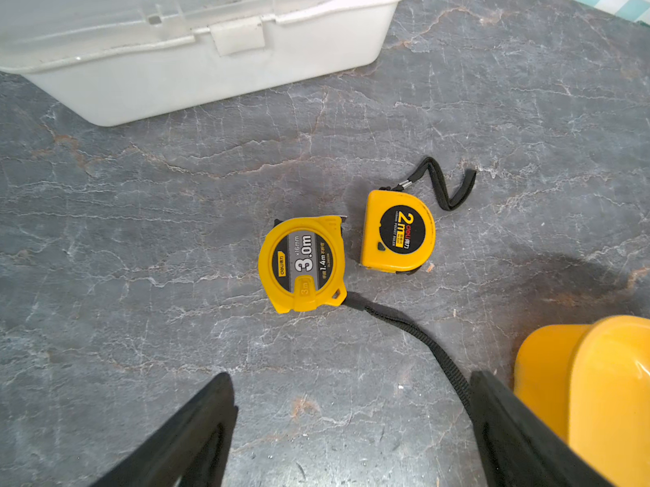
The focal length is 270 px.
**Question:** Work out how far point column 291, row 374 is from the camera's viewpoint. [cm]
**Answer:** 20 cm

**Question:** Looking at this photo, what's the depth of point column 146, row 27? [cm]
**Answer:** 16 cm

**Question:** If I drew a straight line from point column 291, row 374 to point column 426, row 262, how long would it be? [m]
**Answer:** 0.13 m

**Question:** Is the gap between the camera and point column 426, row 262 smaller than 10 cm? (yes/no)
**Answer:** no

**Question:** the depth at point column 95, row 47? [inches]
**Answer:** 6 in

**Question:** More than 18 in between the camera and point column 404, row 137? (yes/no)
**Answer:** no

